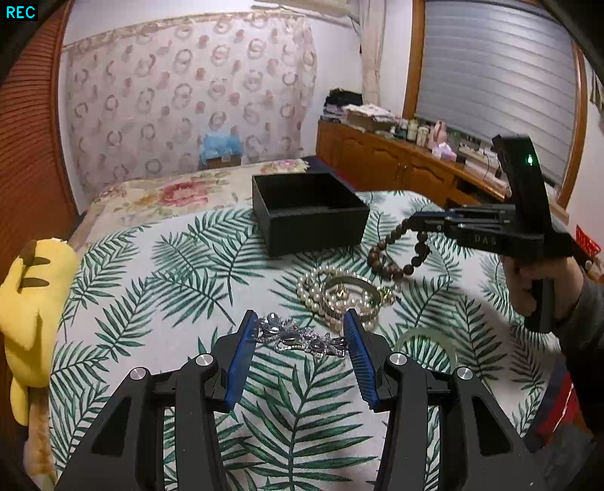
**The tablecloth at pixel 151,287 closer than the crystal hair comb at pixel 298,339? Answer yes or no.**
No

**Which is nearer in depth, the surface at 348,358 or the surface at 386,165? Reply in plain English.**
It's the surface at 348,358.

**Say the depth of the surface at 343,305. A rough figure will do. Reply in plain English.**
About 22 cm.

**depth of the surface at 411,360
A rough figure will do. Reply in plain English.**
Estimated at 7 cm.

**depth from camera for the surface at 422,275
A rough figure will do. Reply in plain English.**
Its depth is about 28 cm.

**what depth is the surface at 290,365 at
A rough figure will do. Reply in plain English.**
18 cm, roughly.

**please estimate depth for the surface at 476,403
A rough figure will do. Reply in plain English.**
Around 5 cm.

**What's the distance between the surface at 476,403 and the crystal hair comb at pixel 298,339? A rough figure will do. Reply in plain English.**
About 9 cm apart.

